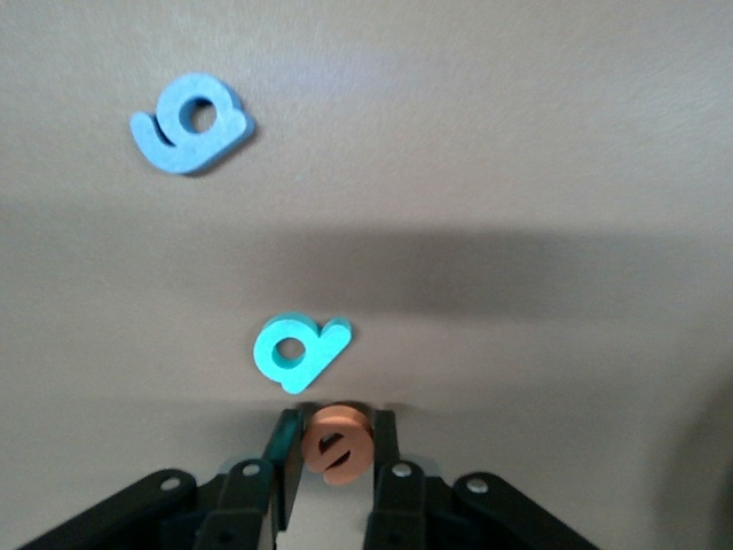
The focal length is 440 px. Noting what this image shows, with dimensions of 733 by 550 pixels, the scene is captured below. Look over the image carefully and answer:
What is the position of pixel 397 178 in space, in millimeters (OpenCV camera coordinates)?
(9, -32, 146)

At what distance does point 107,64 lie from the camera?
13.7cm

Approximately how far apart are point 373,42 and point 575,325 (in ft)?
0.385

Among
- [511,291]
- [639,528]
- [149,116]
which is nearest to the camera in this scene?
[149,116]

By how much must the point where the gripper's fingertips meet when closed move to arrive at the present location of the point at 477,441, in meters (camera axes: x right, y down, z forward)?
(0.052, 0.003, 0.004)

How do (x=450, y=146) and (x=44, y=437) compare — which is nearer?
(x=450, y=146)

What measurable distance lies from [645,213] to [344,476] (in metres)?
0.139

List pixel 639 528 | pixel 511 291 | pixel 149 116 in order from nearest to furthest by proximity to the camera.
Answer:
pixel 149 116, pixel 511 291, pixel 639 528

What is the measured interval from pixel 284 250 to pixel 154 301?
5.0 centimetres

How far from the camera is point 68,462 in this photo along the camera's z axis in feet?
0.555

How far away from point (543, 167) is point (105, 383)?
0.566 feet

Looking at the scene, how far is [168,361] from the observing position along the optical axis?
0.160 metres

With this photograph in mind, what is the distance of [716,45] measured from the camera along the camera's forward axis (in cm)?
13.7

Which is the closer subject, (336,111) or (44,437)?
(336,111)

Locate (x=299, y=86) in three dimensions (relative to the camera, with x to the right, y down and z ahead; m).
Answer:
(-0.022, -0.060, 0.139)

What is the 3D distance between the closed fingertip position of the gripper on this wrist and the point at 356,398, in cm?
1.6

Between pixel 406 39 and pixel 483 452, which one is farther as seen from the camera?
pixel 483 452

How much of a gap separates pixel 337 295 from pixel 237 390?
5.2 cm

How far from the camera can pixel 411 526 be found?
0.294ft

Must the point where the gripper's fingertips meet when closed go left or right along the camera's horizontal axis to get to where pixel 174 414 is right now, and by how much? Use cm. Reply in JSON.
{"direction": "left", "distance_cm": 6.2}

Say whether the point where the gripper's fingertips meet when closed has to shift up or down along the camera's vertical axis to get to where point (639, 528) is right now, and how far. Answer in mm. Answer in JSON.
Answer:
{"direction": "down", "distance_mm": 41}

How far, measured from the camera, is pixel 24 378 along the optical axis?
161mm

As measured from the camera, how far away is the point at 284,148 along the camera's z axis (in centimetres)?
14.4

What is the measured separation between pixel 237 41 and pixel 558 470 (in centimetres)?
19.0

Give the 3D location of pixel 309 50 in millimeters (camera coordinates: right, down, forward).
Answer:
(-19, -70, 137)

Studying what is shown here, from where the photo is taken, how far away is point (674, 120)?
14.2 cm

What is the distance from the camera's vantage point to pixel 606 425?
16.6 cm
